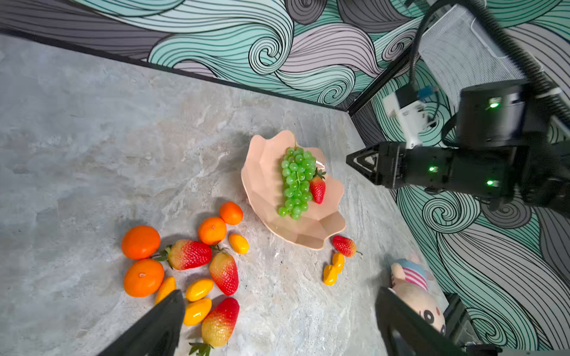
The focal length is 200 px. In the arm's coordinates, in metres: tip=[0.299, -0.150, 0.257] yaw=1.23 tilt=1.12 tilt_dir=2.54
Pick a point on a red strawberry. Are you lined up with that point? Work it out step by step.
Red strawberry: pixel (222, 266)
Where the gripper would land if it went straight down: (194, 317)
Offset right in the image ≈ 0.025 m
Offset up in the image ≈ 0.061 m
Image right, in the arm's axes = (cos(yaw), sin(yaw)) = (cos(1.23), sin(1.23)) = (0.334, 0.942)
Image up, in the arm's axes = (-sin(yaw), cos(yaw)) = (-0.942, 0.334)
Move = offset right × image right + offset up × image up = 0.025 × (0.334, 0.942) + 0.061 × (-0.942, 0.334) = (-0.049, 0.044) m
Goal = tip + move = (0.299, -0.150) + (-0.049, 0.044) = (0.250, -0.106) m
Distance to move = √((-0.049)² + 0.044²) = 0.066 m
Lined up (within 0.02 m)? 0.066 ≥ 0.02, so no
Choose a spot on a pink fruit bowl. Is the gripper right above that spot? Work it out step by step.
Pink fruit bowl: pixel (321, 221)
Where the gripper would land if it went straight down: (194, 317)
Offset right in the image ≈ 0.226 m
Offset up in the image ≈ 0.167 m
Image right, in the arm's axes = (cos(yaw), sin(yaw)) = (cos(1.23), sin(1.23)) = (0.334, 0.942)
Image up, in the arm's axes = (-sin(yaw), cos(yaw)) = (-0.942, 0.334)
Move = offset right × image right + offset up × image up = 0.226 × (0.334, 0.942) + 0.167 × (-0.942, 0.334) = (-0.082, 0.269) m
Goal = tip + move = (0.299, -0.150) + (-0.082, 0.269) = (0.217, 0.119) m
Distance to move = √((-0.082)² + 0.269²) = 0.281 m
Lined up (within 0.02 m)? 0.281 ≥ 0.02, so no
